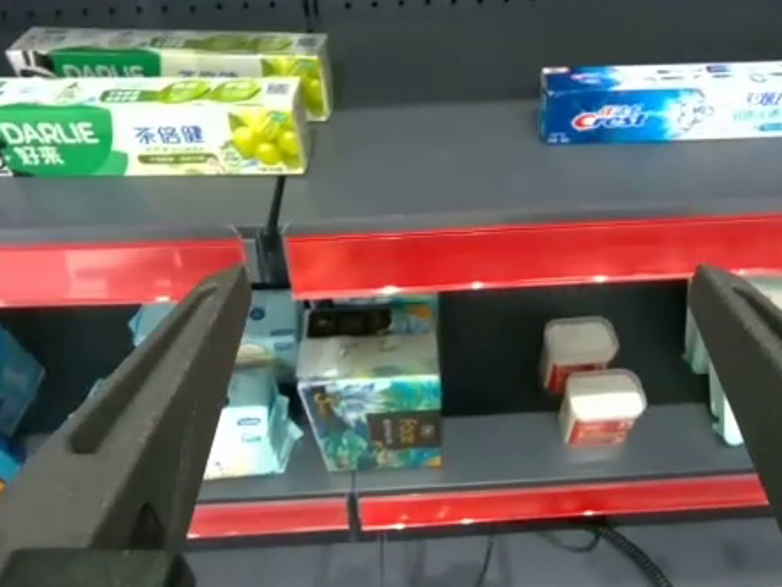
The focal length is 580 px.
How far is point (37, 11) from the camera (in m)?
0.54
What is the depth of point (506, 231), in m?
0.34
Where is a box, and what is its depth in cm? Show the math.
Position in the image: (740, 101)
Opposite edges: (692, 63), (694, 137)
Size in pixels = √((694 - 692)² + (137 - 63)²) = 74 px
Actual size ≈ 4.9 cm
Distance = focal length × actual size / size in pixels = 580 × 4.9 / 74 = 38.4 cm
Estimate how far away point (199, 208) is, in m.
0.36
